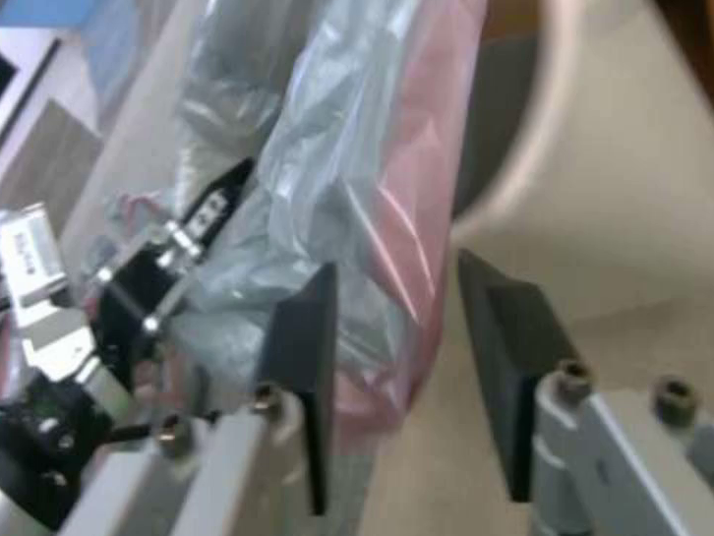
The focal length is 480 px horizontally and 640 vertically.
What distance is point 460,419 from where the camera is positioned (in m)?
0.613

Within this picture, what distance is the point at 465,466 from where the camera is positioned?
0.585 metres

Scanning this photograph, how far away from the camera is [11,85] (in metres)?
4.108

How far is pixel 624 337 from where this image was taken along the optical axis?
53.2 centimetres

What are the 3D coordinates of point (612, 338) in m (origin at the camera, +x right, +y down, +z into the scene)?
(0.292, 0.060, 0.541)

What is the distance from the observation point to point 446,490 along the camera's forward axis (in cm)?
58.9

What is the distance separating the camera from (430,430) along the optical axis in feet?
2.075

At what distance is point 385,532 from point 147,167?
5.257ft

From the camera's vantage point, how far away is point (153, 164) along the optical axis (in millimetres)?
1801

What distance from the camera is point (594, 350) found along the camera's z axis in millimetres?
542

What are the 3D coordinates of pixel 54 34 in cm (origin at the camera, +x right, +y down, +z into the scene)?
(-276.6, -160.2, 431.8)

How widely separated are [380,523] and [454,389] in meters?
0.160

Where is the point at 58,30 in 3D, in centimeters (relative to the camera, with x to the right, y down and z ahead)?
(-267.7, -159.7, 423.2)

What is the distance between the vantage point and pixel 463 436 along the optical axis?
0.601m
